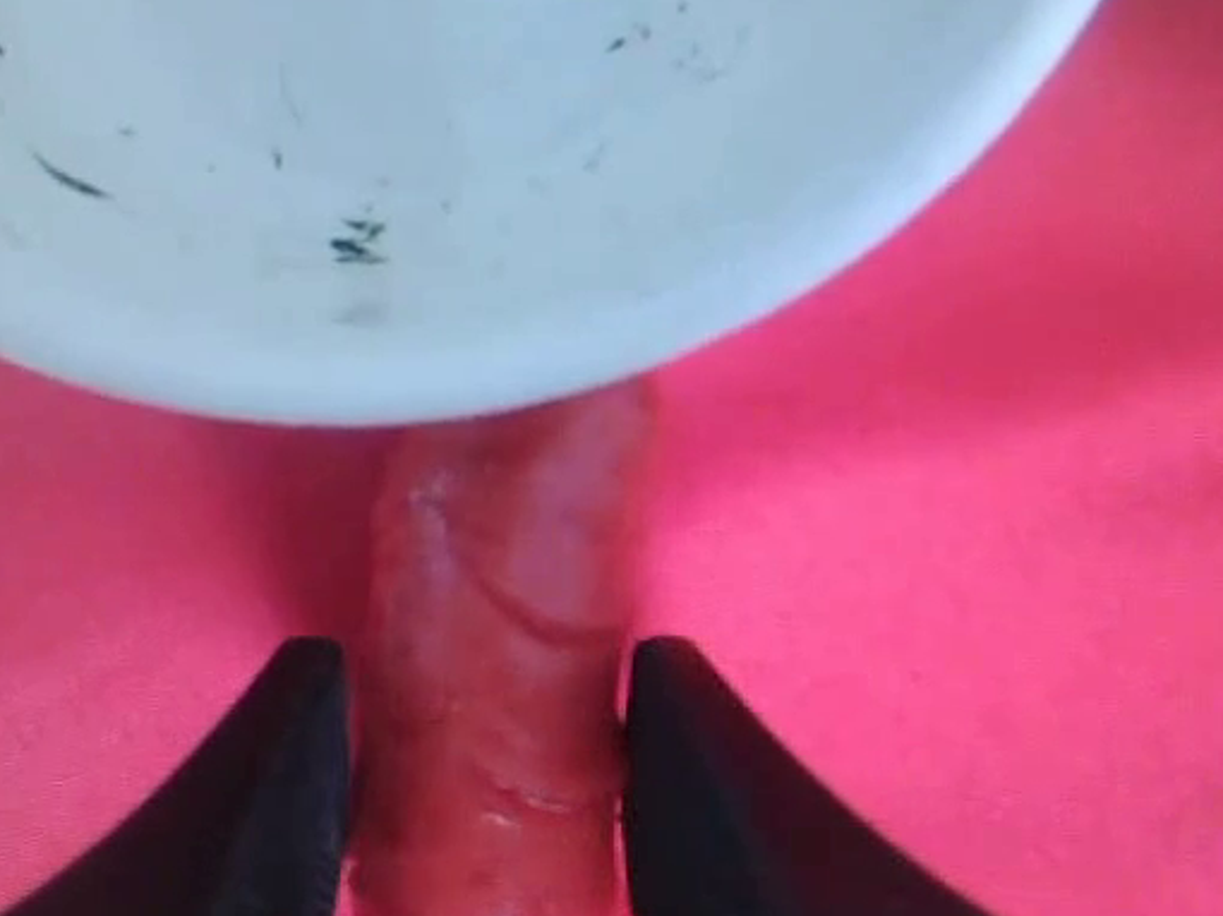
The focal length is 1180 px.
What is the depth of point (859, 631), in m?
0.134
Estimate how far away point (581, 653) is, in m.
0.109
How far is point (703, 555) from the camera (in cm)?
13.5
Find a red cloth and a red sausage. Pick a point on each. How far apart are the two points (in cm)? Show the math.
Red cloth: at (955, 509), depth: about 13.4 cm
Red sausage: at (488, 660), depth: about 10.8 cm
Difference across the image: about 5.4 cm
Depth difference = 13.4 - 10.8 = 2.6 cm
Total distance = sqrt(difference across the image^2 + depth difference^2) = sqrt(5.4^2 + 2.6^2) = 6.0 cm
